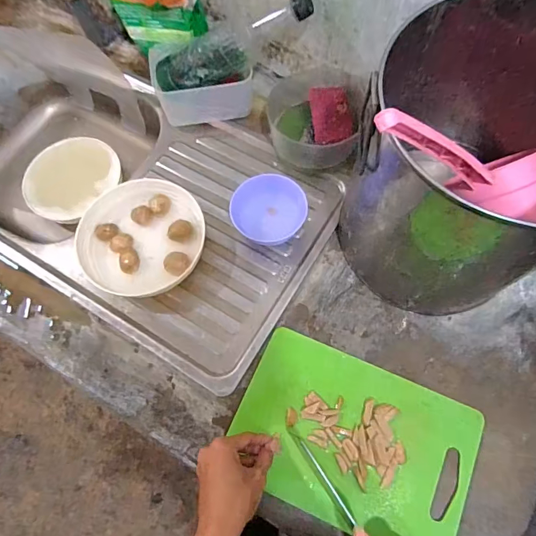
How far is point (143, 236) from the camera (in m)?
0.61
